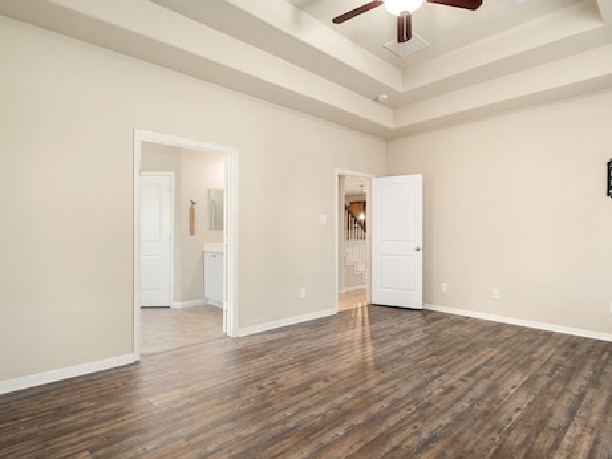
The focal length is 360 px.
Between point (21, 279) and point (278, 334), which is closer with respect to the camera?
point (21, 279)

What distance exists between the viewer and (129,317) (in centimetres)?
343

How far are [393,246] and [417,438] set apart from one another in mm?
3790

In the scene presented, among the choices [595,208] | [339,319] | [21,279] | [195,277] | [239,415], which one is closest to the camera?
[239,415]

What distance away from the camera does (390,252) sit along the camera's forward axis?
5.68 metres

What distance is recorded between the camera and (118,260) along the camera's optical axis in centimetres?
339

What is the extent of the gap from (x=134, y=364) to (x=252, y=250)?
5.50 feet

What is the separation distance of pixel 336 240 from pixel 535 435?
3.54 m

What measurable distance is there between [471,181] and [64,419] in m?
5.09

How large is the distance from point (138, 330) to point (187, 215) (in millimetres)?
3020

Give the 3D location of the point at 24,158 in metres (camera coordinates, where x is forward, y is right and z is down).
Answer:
(2.96, -2.17, -0.55)

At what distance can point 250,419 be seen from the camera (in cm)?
234

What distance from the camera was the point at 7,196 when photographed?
2.89m

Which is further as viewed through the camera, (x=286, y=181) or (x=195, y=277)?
(x=195, y=277)

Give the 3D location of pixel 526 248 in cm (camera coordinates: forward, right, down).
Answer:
(446, 285, 25)

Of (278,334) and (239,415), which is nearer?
(239,415)

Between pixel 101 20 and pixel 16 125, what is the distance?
1.03 meters

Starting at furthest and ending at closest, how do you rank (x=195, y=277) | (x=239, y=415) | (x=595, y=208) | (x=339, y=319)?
(x=195, y=277)
(x=339, y=319)
(x=595, y=208)
(x=239, y=415)

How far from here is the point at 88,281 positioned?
127 inches

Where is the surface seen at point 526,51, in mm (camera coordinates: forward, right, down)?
(3596, 2277, -1835)

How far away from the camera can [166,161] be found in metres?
6.10

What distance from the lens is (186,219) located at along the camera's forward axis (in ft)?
20.4

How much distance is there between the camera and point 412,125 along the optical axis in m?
5.24
